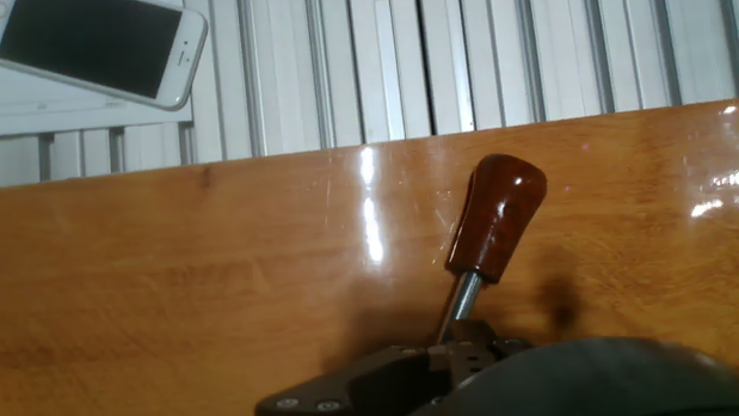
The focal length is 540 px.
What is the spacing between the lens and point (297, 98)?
35.4cm

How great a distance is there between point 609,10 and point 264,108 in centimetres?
23.7

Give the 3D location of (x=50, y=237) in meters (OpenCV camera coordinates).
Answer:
(-0.200, 0.018, 0.344)

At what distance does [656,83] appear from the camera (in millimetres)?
352

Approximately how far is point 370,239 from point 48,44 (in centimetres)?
24.2

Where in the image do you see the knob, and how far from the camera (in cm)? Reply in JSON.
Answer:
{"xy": [498, 216], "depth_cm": 30.2}

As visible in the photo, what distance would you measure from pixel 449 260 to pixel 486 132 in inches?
3.39

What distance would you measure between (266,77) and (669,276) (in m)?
0.287

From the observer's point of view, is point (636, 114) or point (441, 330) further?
point (636, 114)

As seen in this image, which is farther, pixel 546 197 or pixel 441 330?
pixel 546 197

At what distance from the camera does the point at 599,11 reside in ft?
1.173

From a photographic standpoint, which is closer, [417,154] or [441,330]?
[441,330]

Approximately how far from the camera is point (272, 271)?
340 mm

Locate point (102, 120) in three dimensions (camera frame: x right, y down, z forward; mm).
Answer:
(-171, -56, 351)

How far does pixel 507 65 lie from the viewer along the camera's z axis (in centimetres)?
35.5

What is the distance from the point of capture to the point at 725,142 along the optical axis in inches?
13.63

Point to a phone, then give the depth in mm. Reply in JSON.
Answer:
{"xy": [96, 42], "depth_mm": 352}

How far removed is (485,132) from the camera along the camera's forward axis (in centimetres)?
34.9

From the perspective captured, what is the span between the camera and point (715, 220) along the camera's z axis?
0.341 m
